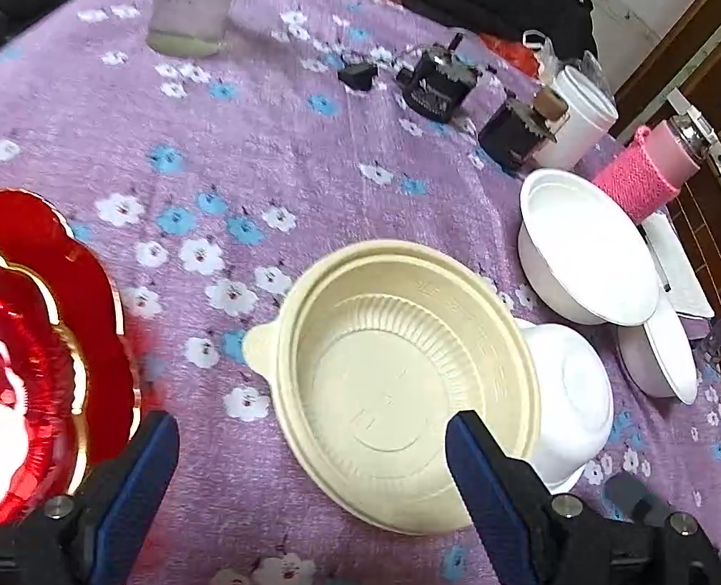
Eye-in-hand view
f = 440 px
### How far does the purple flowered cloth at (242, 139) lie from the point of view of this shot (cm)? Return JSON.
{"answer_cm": 28.2}

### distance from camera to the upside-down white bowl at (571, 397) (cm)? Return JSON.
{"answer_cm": 23.6}

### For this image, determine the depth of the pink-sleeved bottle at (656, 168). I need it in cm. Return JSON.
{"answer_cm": 38.3}

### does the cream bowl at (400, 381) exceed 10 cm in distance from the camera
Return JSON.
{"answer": true}

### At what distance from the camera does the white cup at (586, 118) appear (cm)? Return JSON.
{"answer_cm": 39.6}

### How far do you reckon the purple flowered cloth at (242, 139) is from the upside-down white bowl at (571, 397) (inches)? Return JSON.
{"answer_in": 10.6}

